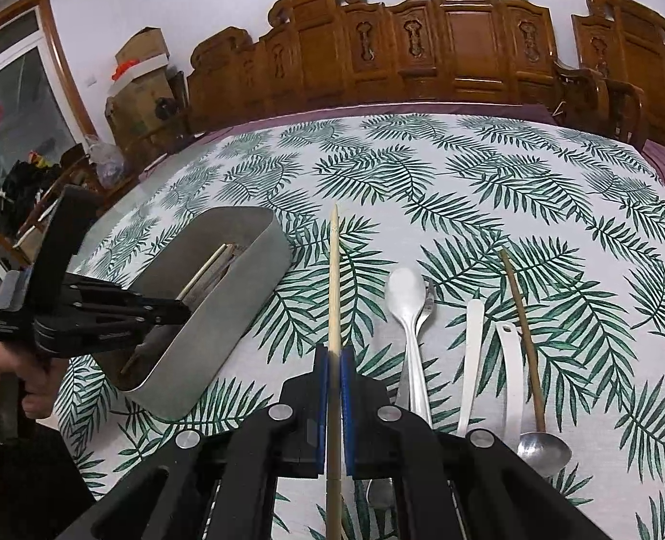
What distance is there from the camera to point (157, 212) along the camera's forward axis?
0.535 meters

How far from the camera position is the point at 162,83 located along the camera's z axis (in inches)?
59.83

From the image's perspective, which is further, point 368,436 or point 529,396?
point 529,396

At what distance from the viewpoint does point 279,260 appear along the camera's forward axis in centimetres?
27.0

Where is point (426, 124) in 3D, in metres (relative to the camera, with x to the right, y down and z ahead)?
(0.183, -0.284, 0.511)

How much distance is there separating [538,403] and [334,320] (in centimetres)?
13.9

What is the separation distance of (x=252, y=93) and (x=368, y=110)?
2.562 ft

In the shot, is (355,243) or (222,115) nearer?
(355,243)

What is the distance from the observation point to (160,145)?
5.172ft

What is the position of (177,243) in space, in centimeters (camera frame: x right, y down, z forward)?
(-16.9, -3.0, 29.4)

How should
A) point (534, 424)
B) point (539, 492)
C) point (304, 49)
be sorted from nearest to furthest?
1. point (539, 492)
2. point (534, 424)
3. point (304, 49)

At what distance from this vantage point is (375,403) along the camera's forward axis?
8.5 centimetres

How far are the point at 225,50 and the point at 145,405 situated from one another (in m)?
1.891

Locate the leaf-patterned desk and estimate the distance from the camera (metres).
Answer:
(505, 187), 0.305 metres

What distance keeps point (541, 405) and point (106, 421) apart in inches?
14.18

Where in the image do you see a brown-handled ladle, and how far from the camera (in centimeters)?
[529,356], 16.1 centimeters

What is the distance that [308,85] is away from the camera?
126.2 cm

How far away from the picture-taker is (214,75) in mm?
1457

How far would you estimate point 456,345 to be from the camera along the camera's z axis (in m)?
0.187

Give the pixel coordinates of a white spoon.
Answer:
[408, 303]
